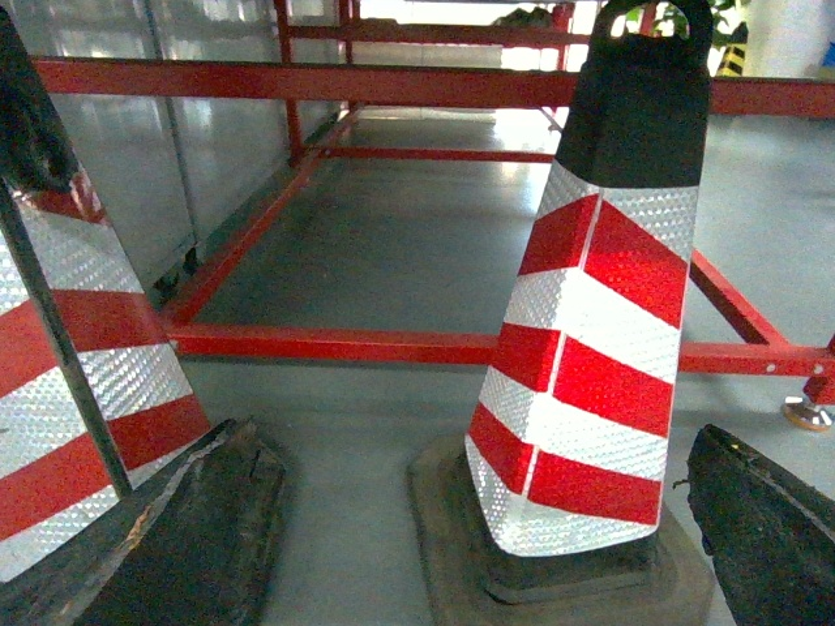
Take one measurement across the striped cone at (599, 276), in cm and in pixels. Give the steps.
Actual size ≈ 15.9 cm
Opposite edges: (521, 267), (684, 287)
Size in the image = √((684 − 521)² + (287 − 267)²) = 164 px
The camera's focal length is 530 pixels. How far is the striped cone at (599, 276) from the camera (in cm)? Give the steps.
Distance from the camera = focal length × actual size ÷ size in the image = 530 × 15.9 ÷ 164 = 51.4 cm
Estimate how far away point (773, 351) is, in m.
0.887
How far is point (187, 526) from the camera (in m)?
0.075
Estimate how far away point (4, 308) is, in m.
0.410
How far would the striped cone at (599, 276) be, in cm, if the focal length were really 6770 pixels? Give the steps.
Distance from the camera = focal length × actual size ÷ size in the image = 6770 × 15.9 ÷ 164 = 656.4 cm
